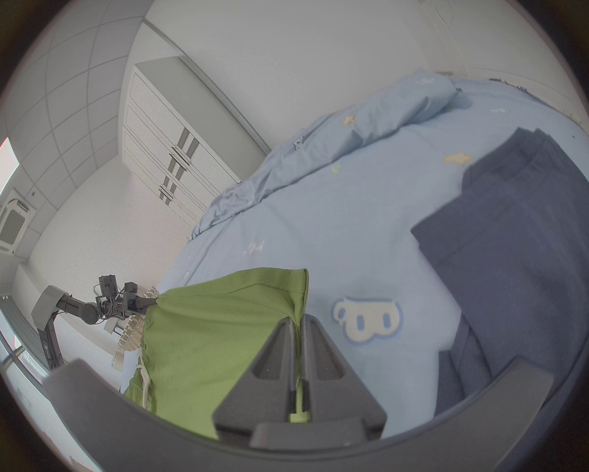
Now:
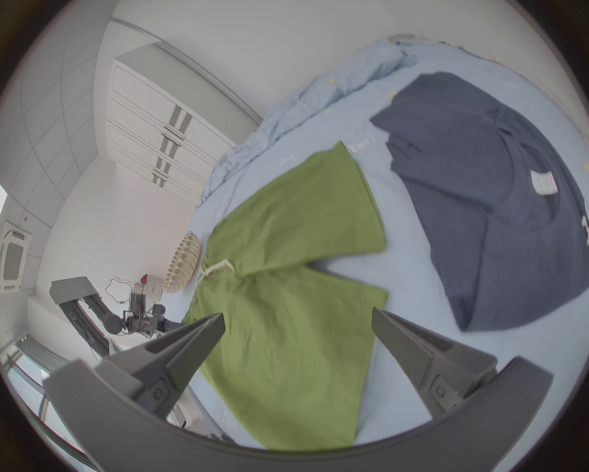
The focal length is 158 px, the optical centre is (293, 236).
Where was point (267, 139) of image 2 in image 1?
[255, 193]
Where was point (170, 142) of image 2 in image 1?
[177, 164]
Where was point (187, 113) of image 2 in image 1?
[194, 138]
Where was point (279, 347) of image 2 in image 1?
out of view
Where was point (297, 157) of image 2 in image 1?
[265, 252]
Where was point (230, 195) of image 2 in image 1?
[202, 256]
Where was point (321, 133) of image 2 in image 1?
[311, 216]
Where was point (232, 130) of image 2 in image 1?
[240, 163]
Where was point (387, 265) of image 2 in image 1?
out of view
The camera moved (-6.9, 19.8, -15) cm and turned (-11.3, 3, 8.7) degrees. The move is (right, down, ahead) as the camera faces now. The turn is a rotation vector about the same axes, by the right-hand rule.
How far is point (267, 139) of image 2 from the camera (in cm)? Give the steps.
Same point in image 1: (255, 193)
Lens distortion: too large to triangulate
Depth ≈ 61.0 cm
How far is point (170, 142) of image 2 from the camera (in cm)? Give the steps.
Same point in image 1: (177, 164)
Lens distortion: too large to triangulate
Depth ≈ 118.4 cm
